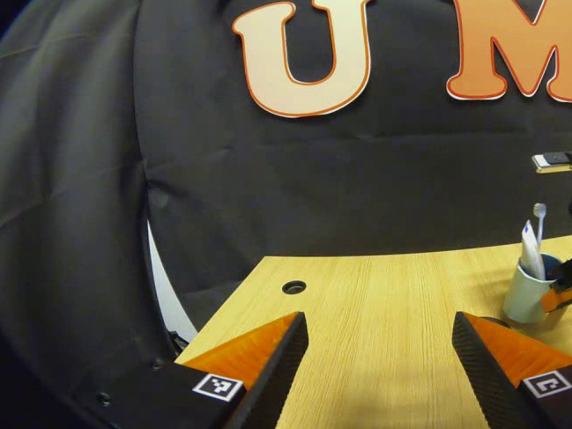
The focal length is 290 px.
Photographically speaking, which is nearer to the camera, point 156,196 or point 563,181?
point 563,181

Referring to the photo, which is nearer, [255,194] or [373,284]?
[373,284]

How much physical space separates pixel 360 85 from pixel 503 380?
631mm

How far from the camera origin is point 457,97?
18.28 inches

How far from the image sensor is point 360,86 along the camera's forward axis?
0.545m

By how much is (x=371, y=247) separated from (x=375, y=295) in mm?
189

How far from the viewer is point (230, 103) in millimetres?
698

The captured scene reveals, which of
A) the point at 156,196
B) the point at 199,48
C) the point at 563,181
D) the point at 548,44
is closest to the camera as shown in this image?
the point at 548,44

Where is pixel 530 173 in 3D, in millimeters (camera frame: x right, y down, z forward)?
(578, -104, 475)

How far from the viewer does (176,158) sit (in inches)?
30.92

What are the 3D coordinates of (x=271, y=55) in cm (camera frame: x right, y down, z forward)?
(-7.1, -44.6, 60.5)

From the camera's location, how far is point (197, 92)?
28.21 inches

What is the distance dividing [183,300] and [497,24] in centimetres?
129.9

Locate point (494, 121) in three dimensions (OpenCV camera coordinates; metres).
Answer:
(0.449, -0.237, 0.455)

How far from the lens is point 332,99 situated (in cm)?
58.7

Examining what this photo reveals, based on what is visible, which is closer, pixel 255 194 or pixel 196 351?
pixel 196 351

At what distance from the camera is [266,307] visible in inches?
25.00

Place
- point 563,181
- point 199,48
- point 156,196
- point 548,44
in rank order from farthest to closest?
point 156,196 → point 199,48 → point 563,181 → point 548,44

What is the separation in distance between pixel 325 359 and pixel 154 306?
0.639 metres

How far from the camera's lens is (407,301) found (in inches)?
21.18

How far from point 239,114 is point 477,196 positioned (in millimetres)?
662

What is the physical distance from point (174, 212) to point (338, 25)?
0.733 metres

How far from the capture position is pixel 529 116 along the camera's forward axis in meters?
0.411
